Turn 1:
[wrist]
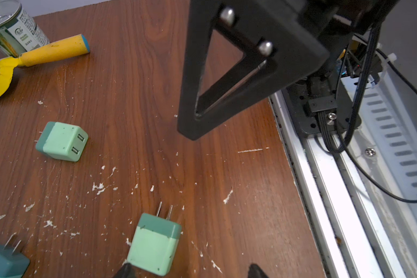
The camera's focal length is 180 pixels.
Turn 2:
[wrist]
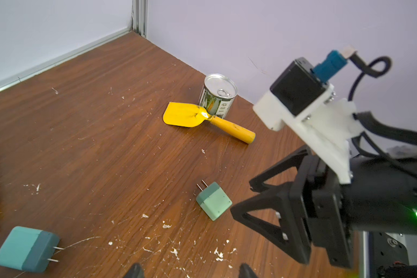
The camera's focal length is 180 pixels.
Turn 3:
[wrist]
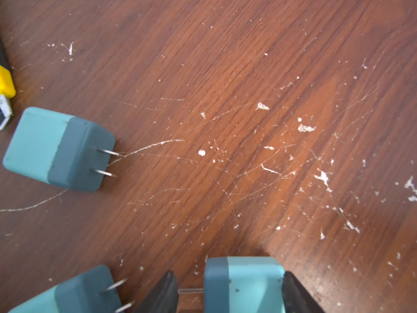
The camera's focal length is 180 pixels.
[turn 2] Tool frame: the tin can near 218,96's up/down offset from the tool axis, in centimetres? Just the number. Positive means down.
-3.6
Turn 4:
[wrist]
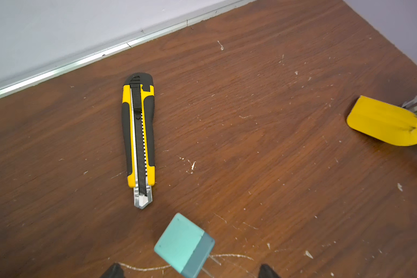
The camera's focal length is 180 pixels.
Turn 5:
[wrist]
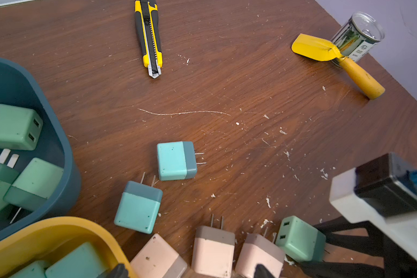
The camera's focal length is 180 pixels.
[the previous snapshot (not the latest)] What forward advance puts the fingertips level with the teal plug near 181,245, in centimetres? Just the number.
5.6
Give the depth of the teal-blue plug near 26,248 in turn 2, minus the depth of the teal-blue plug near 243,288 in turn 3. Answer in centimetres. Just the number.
11.4
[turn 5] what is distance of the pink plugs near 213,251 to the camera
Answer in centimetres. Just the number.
18.9
